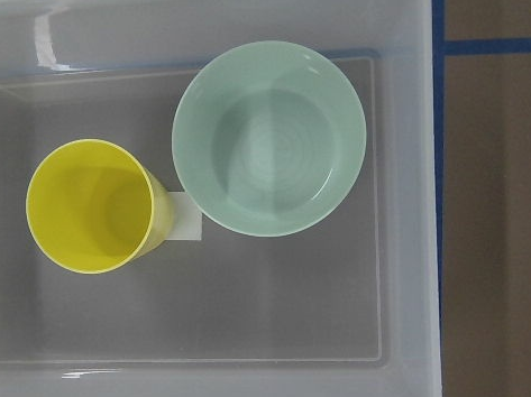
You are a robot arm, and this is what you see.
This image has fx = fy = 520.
(1) To slide the yellow cup to the nearest side edge of the photo, which way should it move, left or right?
Solution: left
(2) If the image were mirrored left to right before planning, on which side, right or left, would the yellow cup appear?
Solution: right
